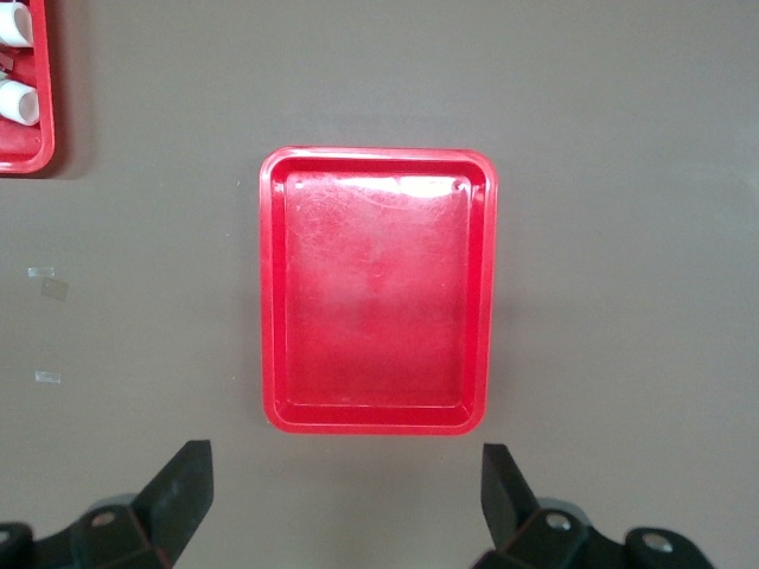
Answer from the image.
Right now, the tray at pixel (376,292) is 0.392 m from the gripper tips.
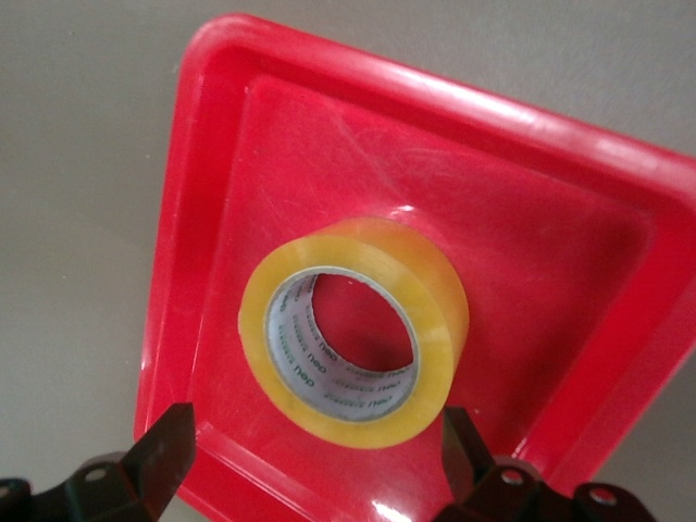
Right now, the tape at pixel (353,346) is 0.097 m from the gripper tips.
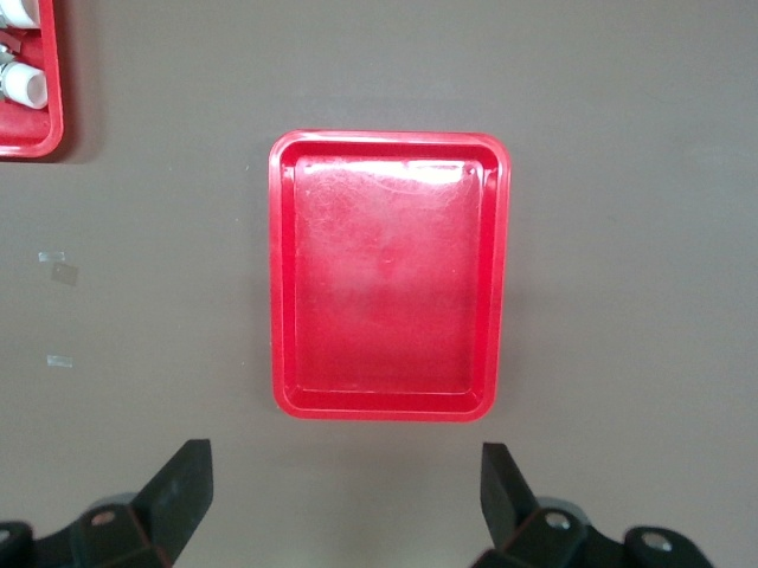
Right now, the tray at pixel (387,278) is 0.390 m from the gripper tips.
